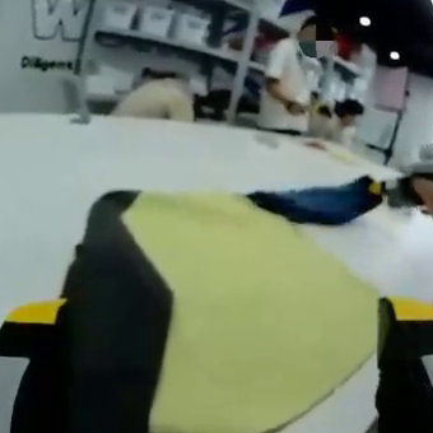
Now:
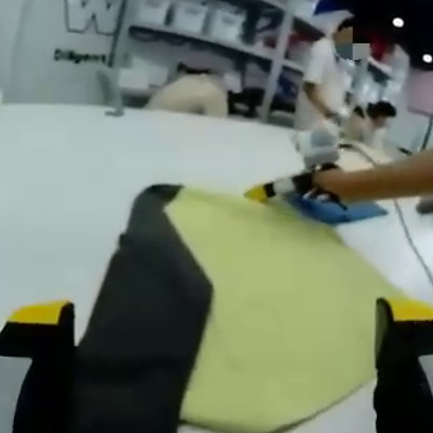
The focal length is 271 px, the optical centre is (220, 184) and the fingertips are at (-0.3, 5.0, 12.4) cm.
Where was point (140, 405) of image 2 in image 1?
[108, 420]
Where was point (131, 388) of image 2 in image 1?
[98, 402]
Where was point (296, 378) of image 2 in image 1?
[266, 386]
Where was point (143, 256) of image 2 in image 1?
[100, 265]
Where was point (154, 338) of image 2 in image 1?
[117, 349]
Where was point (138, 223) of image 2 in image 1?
[94, 232]
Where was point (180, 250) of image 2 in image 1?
[137, 257]
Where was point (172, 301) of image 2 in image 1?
[132, 309]
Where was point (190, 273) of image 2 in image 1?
[149, 280]
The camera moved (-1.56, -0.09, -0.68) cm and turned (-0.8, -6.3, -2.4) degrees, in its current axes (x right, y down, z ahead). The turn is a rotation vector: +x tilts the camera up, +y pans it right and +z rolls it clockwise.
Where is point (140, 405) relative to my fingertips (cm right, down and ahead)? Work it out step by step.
Same point in image 1: (108, 420)
Lens distortion: too large to triangulate
Estimated depth ~ 14.7 cm
Right of the camera ~ -6.0 cm
Down from the camera ~ 16.7 cm
Offset = (right, down, depth) - fingertips = (-6.0, 16.7, 14.7) - (-0.3, 5.0, 12.4) = (-5.7, 11.7, 2.3) cm
Between the fingers? no
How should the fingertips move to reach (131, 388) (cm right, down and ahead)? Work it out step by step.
Same point in image 1: (98, 402)
Lens distortion: too large to triangulate
Estimated depth ~ 15.9 cm
Right of the camera ~ -6.9 cm
Down from the camera ~ 15.9 cm
Offset = (right, down, depth) - fingertips = (-6.9, 15.9, 15.9) - (-0.3, 5.0, 12.4) = (-6.6, 10.9, 3.5) cm
Between the fingers? no
